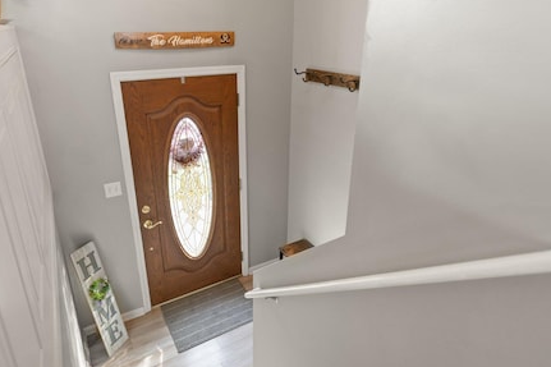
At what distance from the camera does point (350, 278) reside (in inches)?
43.6

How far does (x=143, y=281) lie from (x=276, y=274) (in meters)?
1.98

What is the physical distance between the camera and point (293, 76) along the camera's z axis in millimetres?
3154

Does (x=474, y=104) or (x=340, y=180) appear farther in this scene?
(x=340, y=180)

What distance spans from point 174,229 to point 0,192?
239cm

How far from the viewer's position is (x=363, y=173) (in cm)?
102

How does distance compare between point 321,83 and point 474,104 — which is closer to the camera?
point 474,104

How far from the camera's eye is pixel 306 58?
295 cm

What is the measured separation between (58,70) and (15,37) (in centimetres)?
31

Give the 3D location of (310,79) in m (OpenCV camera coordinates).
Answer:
(0.30, -0.89, 2.93)

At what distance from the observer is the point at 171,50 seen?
2.57 m

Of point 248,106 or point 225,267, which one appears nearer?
point 248,106

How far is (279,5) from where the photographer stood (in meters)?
2.86

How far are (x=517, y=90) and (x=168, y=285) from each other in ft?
10.7

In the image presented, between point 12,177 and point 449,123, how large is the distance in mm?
1181

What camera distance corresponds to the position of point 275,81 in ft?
10.2

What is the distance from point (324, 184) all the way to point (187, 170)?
1.21 m

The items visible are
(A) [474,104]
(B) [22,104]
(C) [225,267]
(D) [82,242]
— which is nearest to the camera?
(A) [474,104]

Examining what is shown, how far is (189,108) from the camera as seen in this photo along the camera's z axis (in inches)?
111

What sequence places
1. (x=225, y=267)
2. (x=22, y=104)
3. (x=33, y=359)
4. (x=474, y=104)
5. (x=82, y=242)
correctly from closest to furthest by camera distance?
(x=474, y=104)
(x=33, y=359)
(x=22, y=104)
(x=82, y=242)
(x=225, y=267)

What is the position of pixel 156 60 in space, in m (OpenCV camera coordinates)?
(-0.88, -0.92, 2.54)

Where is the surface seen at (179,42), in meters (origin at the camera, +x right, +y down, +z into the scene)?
(-0.71, -1.05, 2.54)

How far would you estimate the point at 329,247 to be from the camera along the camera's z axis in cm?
125
